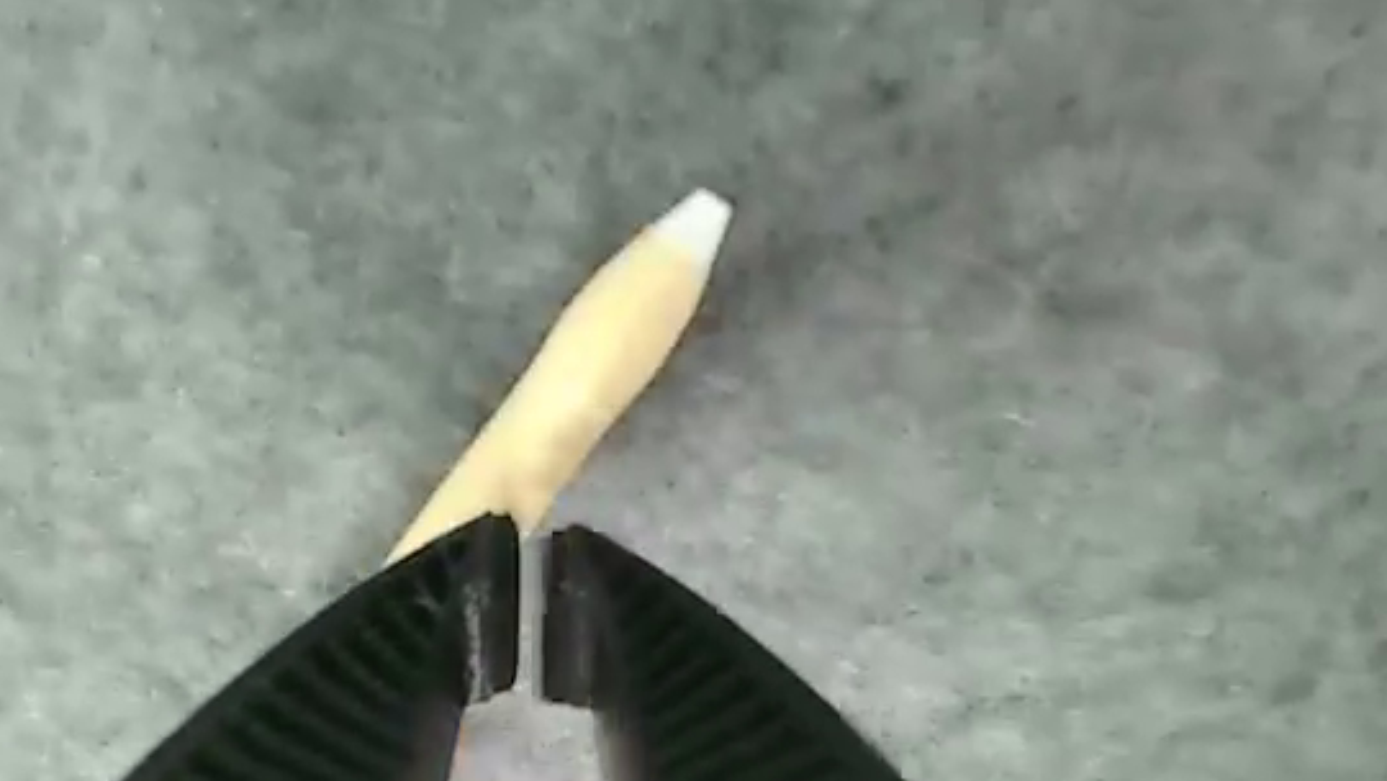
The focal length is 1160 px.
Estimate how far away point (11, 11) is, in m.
0.116
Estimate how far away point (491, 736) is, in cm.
15.3
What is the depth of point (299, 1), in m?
0.114
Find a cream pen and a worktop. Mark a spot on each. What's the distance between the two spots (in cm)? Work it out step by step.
Cream pen: at (597, 353), depth ≈ 12.3 cm
Worktop: at (1059, 137), depth ≈ 11.7 cm
Gap across the image ≈ 5.2 cm
Depth gap = 12.3 - 11.7 = 0.6 cm
Straight-line distance = √(gap across the image² + depth gap²) = √(5.2² + 0.6²) = 5.2 cm
